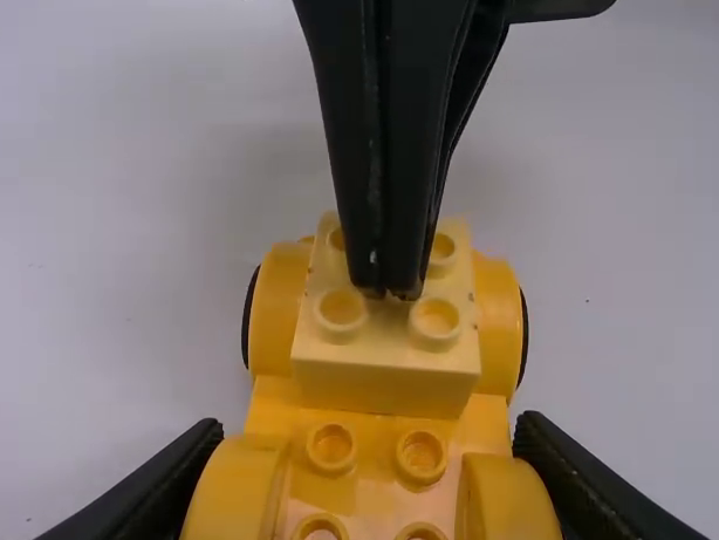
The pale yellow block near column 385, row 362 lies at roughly 75 mm from the camera.
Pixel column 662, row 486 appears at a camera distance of 100 mm.
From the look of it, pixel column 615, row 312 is 131 mm from the camera.
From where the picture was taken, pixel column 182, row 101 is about 199 mm away.
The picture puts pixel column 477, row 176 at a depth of 169 mm.
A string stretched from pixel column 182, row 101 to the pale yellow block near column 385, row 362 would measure 172 mm.
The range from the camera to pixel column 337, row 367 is 77 mm.
